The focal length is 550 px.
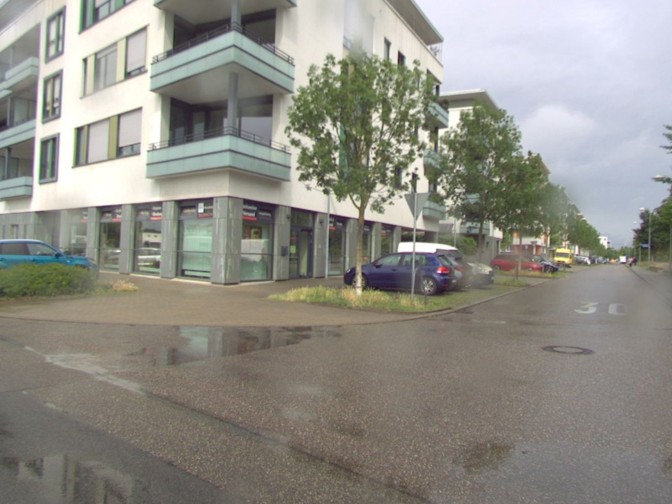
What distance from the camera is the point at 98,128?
27.5m

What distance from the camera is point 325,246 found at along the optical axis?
2612 cm

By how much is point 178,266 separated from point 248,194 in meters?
4.36

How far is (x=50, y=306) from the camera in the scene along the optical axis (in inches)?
592

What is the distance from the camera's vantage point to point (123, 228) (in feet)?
82.1

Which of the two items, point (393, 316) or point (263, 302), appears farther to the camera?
point (263, 302)

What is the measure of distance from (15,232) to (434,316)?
3205 cm

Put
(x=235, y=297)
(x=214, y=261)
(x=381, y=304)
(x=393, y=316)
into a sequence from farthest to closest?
(x=214, y=261) → (x=235, y=297) → (x=381, y=304) → (x=393, y=316)

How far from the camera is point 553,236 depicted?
186 ft

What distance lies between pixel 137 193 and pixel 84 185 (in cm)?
577

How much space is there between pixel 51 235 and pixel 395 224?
68.9 ft

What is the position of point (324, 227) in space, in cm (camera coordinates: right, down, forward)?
(-53, -112, 2596)

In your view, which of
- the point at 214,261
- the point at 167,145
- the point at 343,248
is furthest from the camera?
the point at 343,248

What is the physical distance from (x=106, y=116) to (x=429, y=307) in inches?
774

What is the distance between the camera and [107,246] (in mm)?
27469

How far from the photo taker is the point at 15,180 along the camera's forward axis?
3427 centimetres

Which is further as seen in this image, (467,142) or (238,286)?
(467,142)

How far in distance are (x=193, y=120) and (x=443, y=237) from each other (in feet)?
95.0

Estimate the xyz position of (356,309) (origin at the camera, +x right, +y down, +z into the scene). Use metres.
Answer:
(0.53, 1.44, 14.30)

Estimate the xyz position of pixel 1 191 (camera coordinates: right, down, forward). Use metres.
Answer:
(-21.59, -3.83, 35.65)

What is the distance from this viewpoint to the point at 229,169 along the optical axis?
18.8 m

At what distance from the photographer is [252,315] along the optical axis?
13100 mm
